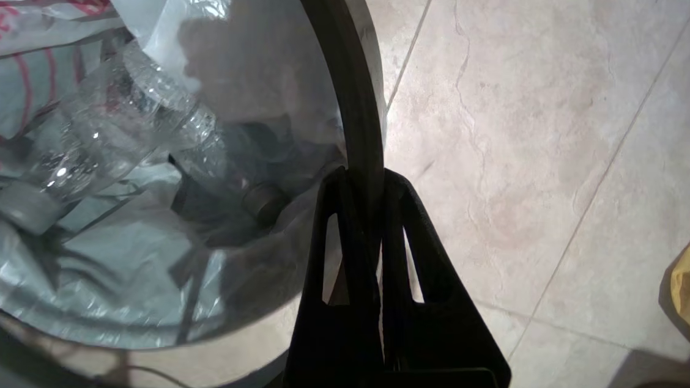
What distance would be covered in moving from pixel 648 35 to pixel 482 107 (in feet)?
0.708

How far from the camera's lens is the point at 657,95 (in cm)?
50.0

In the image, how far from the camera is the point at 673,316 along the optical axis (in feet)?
1.935

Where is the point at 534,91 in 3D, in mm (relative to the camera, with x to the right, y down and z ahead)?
(230, -125, 483)

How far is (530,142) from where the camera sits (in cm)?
50.1

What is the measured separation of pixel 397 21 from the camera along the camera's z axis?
446 mm

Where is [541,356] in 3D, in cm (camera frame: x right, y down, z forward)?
(29.0, 24.1, 58.5)

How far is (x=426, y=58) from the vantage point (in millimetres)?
460

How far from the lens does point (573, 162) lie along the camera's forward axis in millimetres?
513

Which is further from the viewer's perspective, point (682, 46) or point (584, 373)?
point (584, 373)

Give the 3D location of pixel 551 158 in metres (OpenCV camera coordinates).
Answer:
(0.263, -0.045, 0.509)

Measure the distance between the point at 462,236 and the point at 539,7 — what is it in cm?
28.9

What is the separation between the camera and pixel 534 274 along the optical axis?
21.60 inches

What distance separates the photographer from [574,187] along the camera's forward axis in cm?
52.2

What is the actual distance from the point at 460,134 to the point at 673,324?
453 millimetres

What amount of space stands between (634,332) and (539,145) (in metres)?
0.339

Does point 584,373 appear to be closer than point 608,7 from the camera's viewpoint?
No

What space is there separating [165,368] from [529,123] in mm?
578

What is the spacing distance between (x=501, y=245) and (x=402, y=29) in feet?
1.007

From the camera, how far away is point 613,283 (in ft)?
1.853
